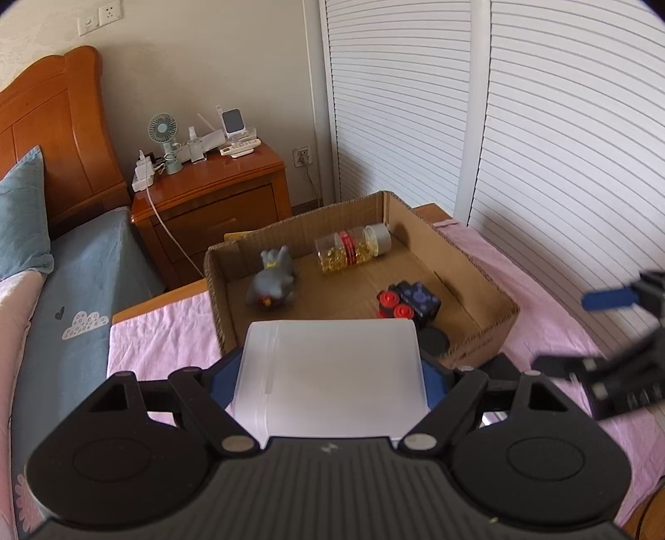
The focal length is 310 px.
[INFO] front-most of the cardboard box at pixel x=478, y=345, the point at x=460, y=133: the cardboard box at pixel x=478, y=345
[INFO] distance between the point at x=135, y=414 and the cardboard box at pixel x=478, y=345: 24.2 cm
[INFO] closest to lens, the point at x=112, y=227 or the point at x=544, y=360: the point at x=544, y=360
